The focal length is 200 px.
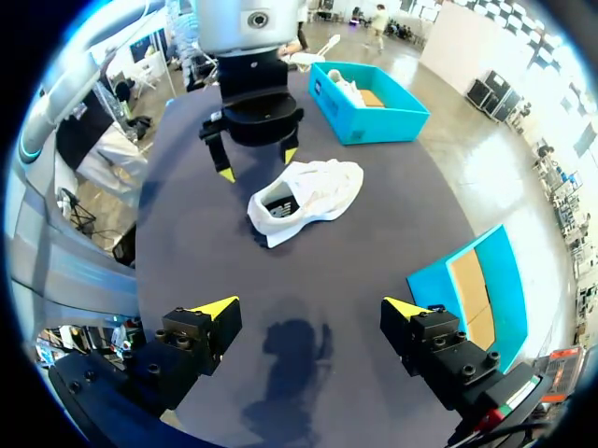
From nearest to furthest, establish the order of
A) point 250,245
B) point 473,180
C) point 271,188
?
point 271,188
point 250,245
point 473,180

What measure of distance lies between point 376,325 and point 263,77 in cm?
45.3

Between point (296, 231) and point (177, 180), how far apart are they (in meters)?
0.380

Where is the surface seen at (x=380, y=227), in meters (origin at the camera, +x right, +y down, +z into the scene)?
(0.165, -0.005, 0.455)

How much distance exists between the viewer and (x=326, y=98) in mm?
540

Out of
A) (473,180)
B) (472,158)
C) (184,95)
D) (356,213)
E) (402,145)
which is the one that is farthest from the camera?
(472,158)

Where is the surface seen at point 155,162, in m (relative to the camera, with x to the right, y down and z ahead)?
(-0.519, -0.221, 0.470)

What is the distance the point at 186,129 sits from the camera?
53.5 cm

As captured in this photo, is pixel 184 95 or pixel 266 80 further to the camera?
pixel 184 95

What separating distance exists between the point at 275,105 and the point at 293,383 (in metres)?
0.451

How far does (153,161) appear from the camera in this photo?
0.473m

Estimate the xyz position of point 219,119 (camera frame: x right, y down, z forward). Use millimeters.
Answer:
(-110, -130, 187)

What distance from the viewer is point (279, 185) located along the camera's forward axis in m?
0.376

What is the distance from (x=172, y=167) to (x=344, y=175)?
0.504 metres

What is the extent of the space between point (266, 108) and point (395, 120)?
496 millimetres

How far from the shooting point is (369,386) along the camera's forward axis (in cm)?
31.0

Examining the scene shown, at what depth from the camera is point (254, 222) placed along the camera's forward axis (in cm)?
34.1

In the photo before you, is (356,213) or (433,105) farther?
(433,105)

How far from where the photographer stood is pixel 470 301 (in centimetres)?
39.4

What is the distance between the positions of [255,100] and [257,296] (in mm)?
342

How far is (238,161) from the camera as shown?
489mm

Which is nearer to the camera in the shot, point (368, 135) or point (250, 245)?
point (250, 245)

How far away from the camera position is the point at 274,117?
145mm
